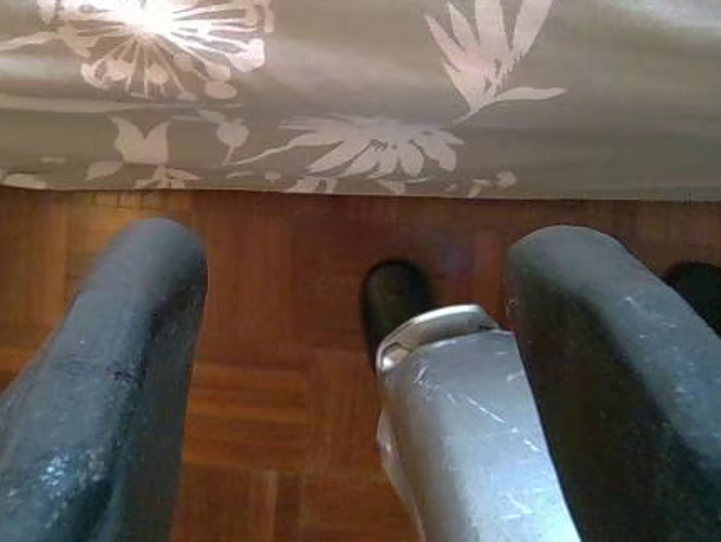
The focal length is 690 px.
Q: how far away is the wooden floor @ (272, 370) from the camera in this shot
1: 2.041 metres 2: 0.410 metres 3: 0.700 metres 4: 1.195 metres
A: 3
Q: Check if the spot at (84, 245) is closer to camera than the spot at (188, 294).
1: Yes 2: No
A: 2
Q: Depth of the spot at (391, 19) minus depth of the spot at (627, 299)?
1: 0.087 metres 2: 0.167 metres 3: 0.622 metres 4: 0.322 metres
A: 2
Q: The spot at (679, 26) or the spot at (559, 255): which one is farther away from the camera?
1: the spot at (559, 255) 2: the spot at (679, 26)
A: 2
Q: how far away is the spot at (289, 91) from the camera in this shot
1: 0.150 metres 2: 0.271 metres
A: 2
